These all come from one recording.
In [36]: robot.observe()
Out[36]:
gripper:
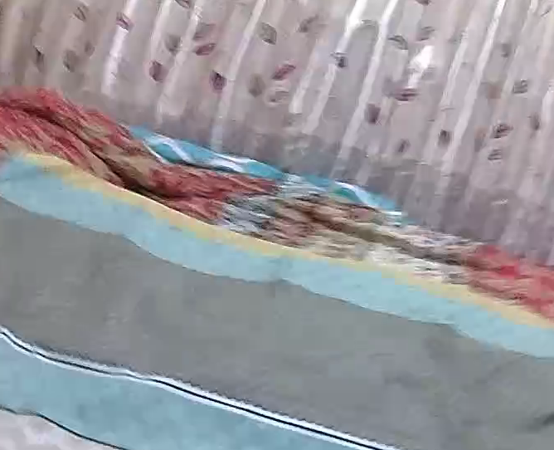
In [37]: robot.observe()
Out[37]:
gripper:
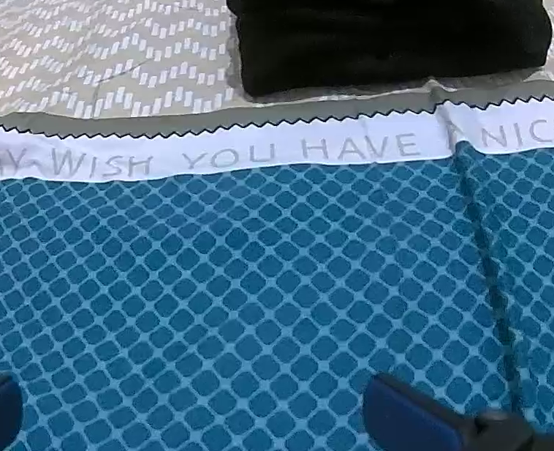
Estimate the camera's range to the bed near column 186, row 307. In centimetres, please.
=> about 25 centimeters
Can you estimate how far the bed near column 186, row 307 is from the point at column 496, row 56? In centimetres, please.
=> about 25 centimeters
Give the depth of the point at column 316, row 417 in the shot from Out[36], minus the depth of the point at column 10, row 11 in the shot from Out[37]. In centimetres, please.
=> 12 centimeters
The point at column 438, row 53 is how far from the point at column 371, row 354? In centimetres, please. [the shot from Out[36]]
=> about 85 centimeters
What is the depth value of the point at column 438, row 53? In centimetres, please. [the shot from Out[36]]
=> about 133 centimeters
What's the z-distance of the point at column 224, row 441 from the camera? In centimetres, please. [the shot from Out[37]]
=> about 21 centimeters
